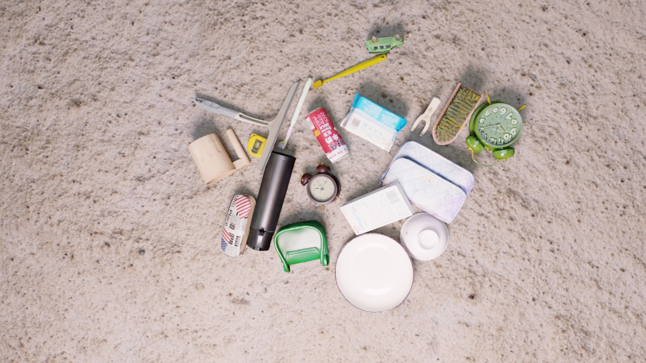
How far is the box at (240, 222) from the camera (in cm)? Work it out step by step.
Edges: (244, 194), (230, 257)
True span across the view ≈ 16.0 cm
Apparent span = √((244 - 230)² + (257 - 194)²) = 65 px
Focal length ≈ 460 px
Depth = focal length · true span / apparent span = 460 · 16.0 / 65 = 113.2 cm
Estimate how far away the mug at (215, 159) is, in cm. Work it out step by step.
Edges: (196, 165), (240, 143)
True span across the view ≈ 12.4 cm
Apparent span = √((240 - 196)² + (165 - 143)²) = 49 px
Depth = focal length · true span / apparent span = 460 · 12.4 / 49 = 116.4 cm
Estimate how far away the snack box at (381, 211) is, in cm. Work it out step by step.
Edges: (347, 221), (406, 196)
True span across the view ≈ 15.2 cm
Apparent span = √((406 - 347)² + (221 - 196)²) = 64 px
Depth = focal length · true span / apparent span = 460 · 15.2 / 64 = 109.2 cm
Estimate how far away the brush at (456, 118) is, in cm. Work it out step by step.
Edges: (471, 88), (437, 144)
True span across the view ≈ 15.1 cm
Apparent span = √((471 - 437)² + (144 - 88)²) = 66 px
Depth = focal length · true span / apparent span = 460 · 15.1 / 66 = 105.2 cm
